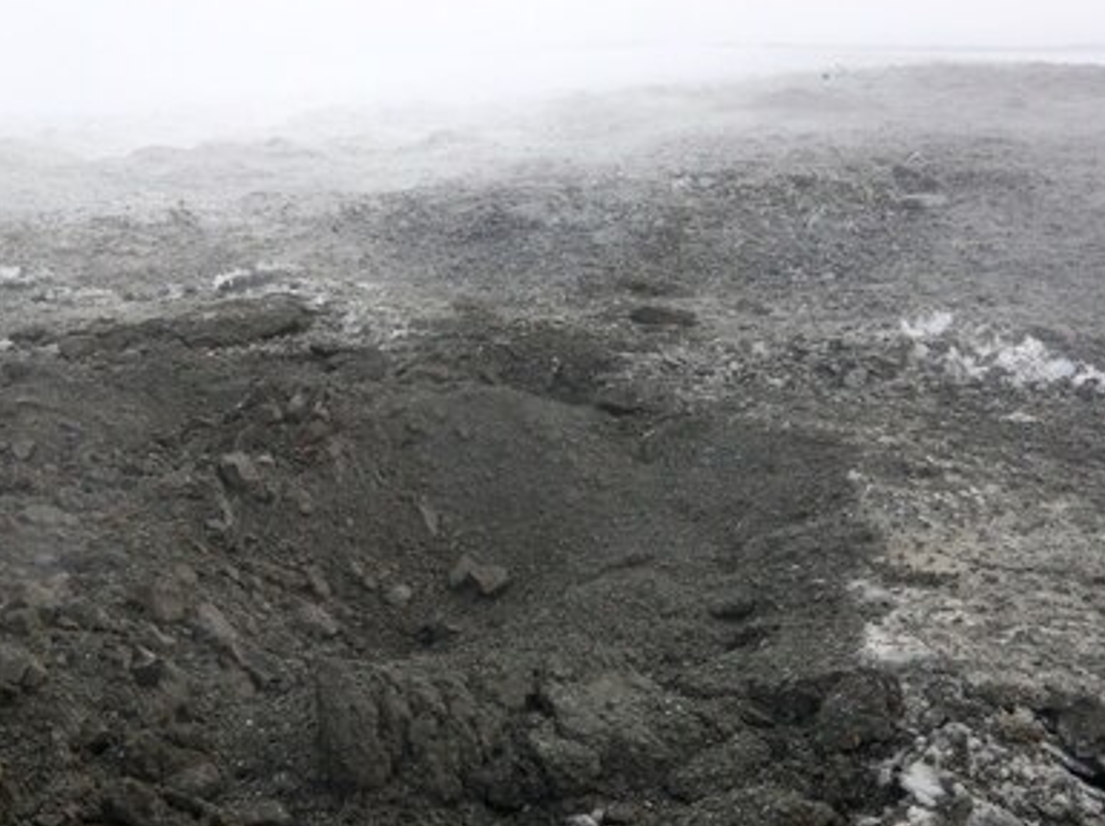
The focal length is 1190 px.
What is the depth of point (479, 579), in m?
5.04
